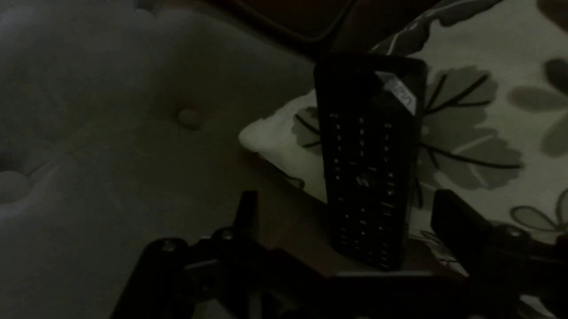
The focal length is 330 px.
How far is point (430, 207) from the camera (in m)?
0.223
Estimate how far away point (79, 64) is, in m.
0.249
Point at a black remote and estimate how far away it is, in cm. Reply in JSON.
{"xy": [371, 163], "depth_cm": 19.1}
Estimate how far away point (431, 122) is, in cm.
19.2
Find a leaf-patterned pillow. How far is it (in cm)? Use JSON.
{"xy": [479, 132], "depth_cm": 18.0}
